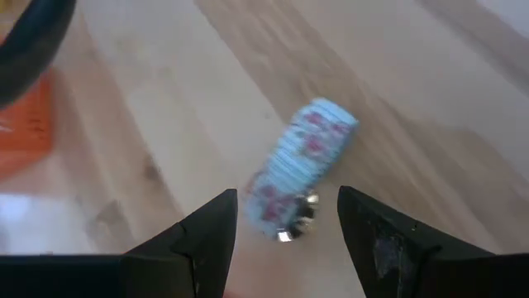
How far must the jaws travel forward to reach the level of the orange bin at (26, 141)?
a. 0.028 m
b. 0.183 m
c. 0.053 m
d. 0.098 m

d

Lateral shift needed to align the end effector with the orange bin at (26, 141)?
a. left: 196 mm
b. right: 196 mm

a

